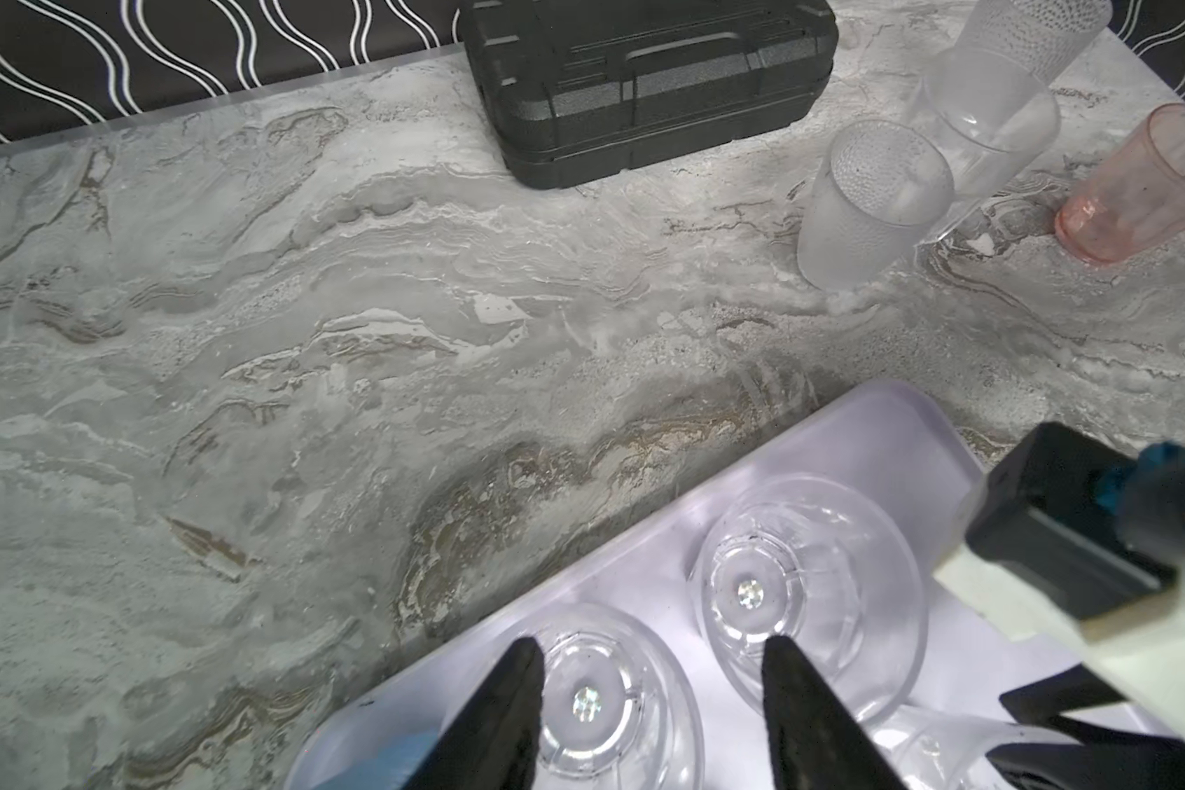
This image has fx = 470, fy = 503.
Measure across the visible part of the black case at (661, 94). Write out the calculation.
Real size ≈ 23.5 cm
Edge pixels: (480, 94), (819, 94)
Size in the image = 819 - 480 = 339 px
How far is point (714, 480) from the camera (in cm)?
26.3
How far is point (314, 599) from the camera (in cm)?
23.4
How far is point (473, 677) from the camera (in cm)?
22.2
